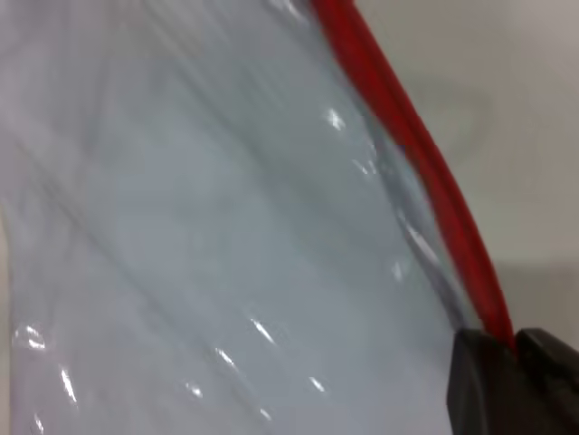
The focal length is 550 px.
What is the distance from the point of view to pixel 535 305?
0.633 feet

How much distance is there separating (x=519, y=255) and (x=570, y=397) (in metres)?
0.101

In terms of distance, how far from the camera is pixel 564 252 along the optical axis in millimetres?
196

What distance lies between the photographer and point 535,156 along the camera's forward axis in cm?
20.4

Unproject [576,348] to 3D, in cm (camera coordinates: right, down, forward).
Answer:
(9.8, 4.2, 18.6)

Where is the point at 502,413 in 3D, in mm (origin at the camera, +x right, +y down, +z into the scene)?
(36, 32, 92)

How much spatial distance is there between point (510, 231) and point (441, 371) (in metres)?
0.071

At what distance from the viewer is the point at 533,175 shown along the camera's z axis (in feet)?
0.668

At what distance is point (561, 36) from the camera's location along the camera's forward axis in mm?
203

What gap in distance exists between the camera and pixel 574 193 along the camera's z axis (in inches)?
7.86

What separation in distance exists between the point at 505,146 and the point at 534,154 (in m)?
0.011

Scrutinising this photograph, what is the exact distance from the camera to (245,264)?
0.174m

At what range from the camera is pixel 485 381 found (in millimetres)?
102
